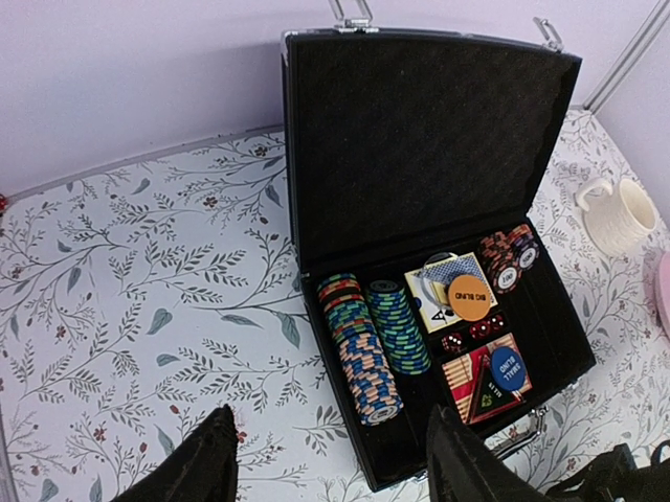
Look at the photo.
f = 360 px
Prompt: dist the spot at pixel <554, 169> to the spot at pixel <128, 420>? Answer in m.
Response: About 0.669 meters.

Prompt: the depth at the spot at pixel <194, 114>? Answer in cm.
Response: About 39.8 centimeters.

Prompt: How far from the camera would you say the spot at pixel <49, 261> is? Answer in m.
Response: About 0.321 meters.

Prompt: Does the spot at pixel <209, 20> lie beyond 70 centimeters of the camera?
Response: No.

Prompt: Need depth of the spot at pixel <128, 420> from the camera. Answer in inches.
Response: About 10.6 inches.

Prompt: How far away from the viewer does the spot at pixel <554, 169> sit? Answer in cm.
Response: About 50.2 centimeters.

